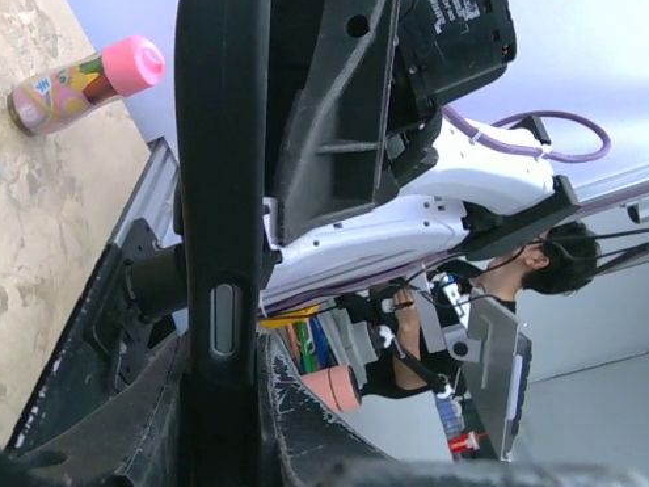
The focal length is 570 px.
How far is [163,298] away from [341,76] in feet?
1.280

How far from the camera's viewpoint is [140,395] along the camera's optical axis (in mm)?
94

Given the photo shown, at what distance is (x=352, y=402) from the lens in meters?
0.796

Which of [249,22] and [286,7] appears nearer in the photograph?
[249,22]

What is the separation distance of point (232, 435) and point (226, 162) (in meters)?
0.053

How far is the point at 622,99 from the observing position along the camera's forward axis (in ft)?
2.529

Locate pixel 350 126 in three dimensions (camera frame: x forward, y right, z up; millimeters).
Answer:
(206, 9, 42)

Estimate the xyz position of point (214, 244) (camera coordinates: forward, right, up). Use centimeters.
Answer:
(9.3, -1.9, 0.0)

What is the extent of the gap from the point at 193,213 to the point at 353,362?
1523 mm

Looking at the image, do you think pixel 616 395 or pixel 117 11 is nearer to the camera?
pixel 117 11

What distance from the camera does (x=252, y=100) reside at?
86 millimetres

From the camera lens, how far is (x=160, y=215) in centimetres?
68.2

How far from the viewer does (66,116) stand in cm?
45.0

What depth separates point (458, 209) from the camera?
21.06 inches

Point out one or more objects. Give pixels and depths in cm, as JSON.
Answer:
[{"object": "black phone case", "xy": [223, 126], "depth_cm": 8.7}, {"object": "pink-capped bottle", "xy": [87, 79], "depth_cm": 43.6}]

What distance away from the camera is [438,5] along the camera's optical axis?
274 millimetres

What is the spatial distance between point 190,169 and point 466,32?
0.225 meters

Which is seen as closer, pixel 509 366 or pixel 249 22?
pixel 249 22
